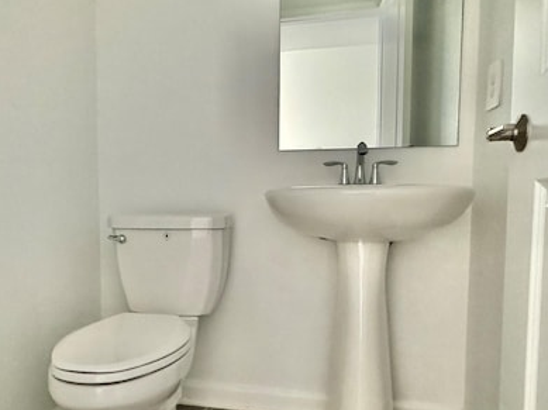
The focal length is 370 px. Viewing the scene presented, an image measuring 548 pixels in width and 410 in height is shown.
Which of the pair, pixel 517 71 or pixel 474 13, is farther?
pixel 474 13

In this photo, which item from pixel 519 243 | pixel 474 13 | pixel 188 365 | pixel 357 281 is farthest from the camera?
pixel 474 13

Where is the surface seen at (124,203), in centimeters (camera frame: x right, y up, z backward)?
(-63, 0, -149)

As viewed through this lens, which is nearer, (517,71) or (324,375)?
(517,71)

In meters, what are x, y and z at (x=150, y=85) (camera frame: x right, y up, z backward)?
(-0.51, 0.48, -1.49)

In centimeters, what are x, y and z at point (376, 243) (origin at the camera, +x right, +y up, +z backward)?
(30, -12, -117)

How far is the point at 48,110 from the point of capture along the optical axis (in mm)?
1202

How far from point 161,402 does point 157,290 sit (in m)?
0.43

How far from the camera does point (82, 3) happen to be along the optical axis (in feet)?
4.68

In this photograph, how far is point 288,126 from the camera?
1447 mm

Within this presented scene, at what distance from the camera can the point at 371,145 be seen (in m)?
1.42

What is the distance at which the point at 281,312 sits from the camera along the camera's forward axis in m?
1.42

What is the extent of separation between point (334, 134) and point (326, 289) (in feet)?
1.88

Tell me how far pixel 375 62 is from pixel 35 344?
4.97ft

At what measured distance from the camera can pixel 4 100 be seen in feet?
3.33

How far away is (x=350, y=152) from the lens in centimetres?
144

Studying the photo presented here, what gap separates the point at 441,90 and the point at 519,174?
2.51 feet

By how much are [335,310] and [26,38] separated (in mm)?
1318

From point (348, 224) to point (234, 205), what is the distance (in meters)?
0.54

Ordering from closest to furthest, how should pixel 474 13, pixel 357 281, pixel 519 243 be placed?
pixel 519 243 < pixel 357 281 < pixel 474 13

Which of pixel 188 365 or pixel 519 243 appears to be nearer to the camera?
pixel 519 243

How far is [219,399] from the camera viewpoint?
1.41 m

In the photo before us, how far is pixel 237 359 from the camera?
1426 millimetres
